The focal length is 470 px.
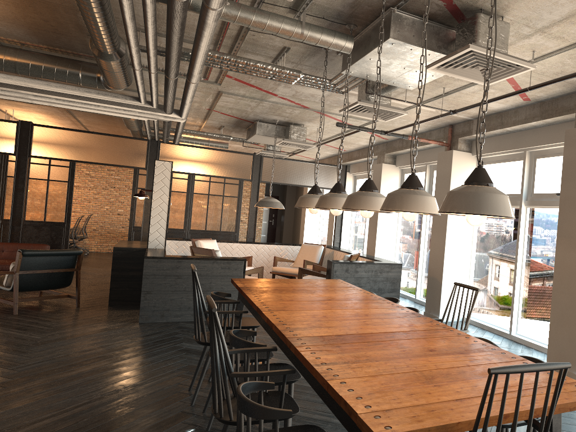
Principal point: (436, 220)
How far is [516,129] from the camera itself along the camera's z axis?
6381mm

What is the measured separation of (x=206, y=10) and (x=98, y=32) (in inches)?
57.8

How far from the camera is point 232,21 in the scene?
132 inches

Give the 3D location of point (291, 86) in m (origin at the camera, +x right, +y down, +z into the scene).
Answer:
(-1.85, -1.71, 5.94)

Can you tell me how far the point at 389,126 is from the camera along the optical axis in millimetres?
7964

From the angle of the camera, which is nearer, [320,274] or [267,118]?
[320,274]

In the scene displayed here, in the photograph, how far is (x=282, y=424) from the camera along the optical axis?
10.9ft

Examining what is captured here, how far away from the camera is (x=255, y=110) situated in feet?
24.8

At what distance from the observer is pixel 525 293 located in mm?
6403

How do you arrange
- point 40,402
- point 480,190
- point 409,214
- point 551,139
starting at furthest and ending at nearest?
1. point 551,139
2. point 40,402
3. point 409,214
4. point 480,190

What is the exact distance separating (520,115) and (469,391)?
4669 mm

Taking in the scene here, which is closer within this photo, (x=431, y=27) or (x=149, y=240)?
(x=431, y=27)

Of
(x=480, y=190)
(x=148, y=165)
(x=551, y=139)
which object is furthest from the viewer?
(x=148, y=165)

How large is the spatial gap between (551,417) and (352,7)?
317 centimetres

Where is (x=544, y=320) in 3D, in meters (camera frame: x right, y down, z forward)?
(1.40, 1.29, 6.05)

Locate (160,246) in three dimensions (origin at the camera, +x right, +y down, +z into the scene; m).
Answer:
(-4.03, 0.38, 6.84)

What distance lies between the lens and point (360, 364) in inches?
90.2

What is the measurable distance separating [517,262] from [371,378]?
4569mm

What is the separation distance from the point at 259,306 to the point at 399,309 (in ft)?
3.48

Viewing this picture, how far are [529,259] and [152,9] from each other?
495 cm

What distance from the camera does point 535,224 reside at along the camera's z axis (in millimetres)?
6333

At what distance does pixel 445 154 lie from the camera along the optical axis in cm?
745

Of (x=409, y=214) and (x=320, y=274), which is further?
(x=320, y=274)
